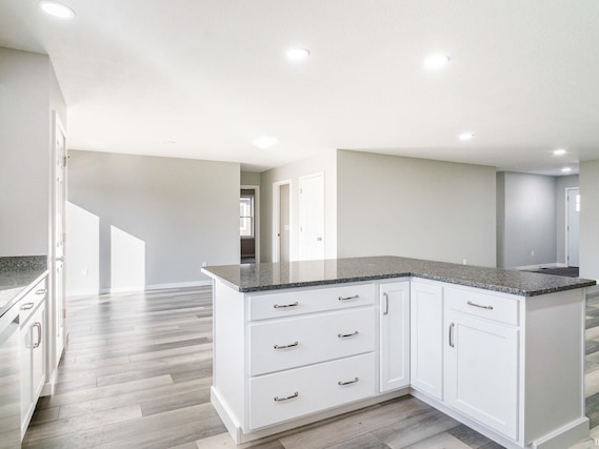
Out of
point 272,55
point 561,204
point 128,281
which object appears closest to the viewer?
point 272,55

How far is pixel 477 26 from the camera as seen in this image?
6.79 ft

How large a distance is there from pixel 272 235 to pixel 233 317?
592 cm

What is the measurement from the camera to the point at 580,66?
8.64 feet

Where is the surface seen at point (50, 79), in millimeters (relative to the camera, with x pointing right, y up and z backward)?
(-1773, 1031, -2380)

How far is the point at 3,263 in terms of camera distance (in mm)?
2202

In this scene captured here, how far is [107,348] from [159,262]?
2964mm

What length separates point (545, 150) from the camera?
5.84m

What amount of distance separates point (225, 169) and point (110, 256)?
257 centimetres

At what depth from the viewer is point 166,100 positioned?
324 cm

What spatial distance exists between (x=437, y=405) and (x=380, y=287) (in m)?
0.83

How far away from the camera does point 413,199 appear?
6406 millimetres

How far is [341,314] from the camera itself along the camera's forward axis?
6.92 feet

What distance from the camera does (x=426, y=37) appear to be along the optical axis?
218 cm

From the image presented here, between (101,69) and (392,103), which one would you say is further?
(392,103)

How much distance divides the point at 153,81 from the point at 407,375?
2973 mm

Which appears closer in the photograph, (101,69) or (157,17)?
(157,17)

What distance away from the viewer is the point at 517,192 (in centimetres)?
878

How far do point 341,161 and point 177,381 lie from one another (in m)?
4.05

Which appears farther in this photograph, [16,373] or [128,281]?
[128,281]

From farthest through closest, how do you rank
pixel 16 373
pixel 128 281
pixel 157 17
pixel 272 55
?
pixel 128 281
pixel 272 55
pixel 157 17
pixel 16 373

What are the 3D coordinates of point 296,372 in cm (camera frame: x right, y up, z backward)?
(-2, -84, -195)

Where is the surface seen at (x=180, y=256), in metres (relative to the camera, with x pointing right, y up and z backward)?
(-2.19, -0.58, -6.25)
